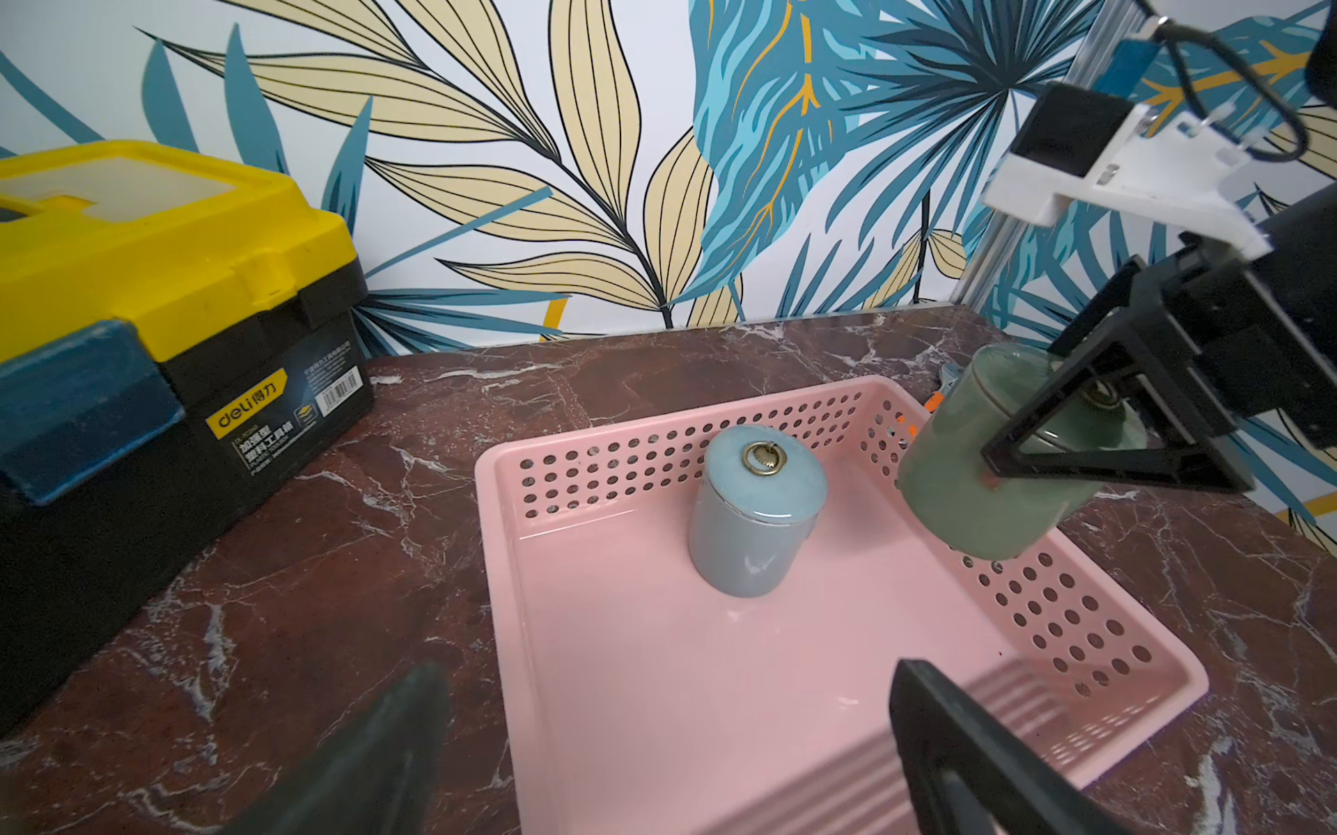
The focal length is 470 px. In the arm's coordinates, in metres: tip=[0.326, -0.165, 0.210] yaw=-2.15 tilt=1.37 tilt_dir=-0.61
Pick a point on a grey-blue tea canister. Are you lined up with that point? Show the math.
Grey-blue tea canister: pixel (763, 491)
Spot straight below the gripper: below the picture
Error right in the picture ≈ 0.074 m
Error up in the picture ≈ 0.150 m
Picture right, in the arm's axes = (cos(yaw), sin(yaw)) = (cos(-2.15), sin(-2.15)) = (-0.547, -0.837)
Picture up, in the arm's axes = (-sin(yaw), cos(yaw)) = (0.837, -0.547)
Move = error right × picture right + error up × picture up = 0.074 × (-0.547, -0.837) + 0.150 × (0.837, -0.547) = (0.085, -0.144) m
Goal = tip + move = (0.326, -0.165) + (0.085, -0.144) = (0.411, -0.309) m
Length of the move = √(0.085² + (-0.144)²) = 0.167 m
Lined up (within 0.02 m)? 0.167 ≥ 0.02, so no
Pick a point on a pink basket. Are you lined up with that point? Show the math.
Pink basket: pixel (698, 708)
Spot straight below the gripper: below the picture
Error right in the picture ≈ 0.049 m
Error up in the picture ≈ 0.071 m
Picture right, in the arm's axes = (cos(yaw), sin(yaw)) = (cos(-2.15), sin(-2.15)) = (-0.547, -0.837)
Picture up, in the arm's axes = (-sin(yaw), cos(yaw)) = (0.837, -0.547)
Move = error right × picture right + error up × picture up = 0.049 × (-0.547, -0.837) + 0.071 × (0.837, -0.547) = (0.033, -0.080) m
Goal = tip + move = (0.326, -0.165) + (0.033, -0.080) = (0.359, -0.245) m
Length of the move = √(0.033² + (-0.080)²) = 0.087 m
Lined up (within 0.02 m)? 0.087 ≥ 0.02, so no
